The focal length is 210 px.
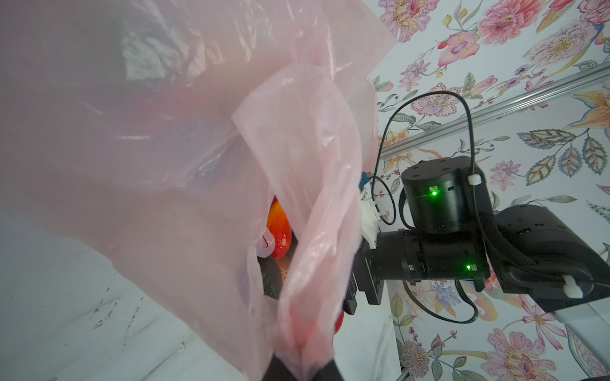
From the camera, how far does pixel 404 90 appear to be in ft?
2.29

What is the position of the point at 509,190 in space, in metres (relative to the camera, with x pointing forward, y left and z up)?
(0.679, -0.659, -0.014)

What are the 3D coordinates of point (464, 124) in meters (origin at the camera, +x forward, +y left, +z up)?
(0.792, -0.602, 0.212)

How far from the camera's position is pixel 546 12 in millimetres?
506

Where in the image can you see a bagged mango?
(279, 230)

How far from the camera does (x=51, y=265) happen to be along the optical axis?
16.0 centimetres

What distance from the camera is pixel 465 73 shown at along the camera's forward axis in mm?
644

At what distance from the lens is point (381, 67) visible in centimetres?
62.9

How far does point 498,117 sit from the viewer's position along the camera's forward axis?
0.75 metres

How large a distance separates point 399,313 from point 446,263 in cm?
66.0

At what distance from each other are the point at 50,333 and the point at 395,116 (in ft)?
2.95

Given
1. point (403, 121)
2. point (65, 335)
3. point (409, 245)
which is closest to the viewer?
point (65, 335)

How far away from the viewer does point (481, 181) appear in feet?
0.66

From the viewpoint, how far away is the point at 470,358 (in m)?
0.62

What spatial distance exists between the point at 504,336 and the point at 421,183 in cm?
70.5

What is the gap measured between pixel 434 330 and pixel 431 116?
68.5cm

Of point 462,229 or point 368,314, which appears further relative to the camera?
point 368,314

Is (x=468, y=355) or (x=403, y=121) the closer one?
(x=468, y=355)
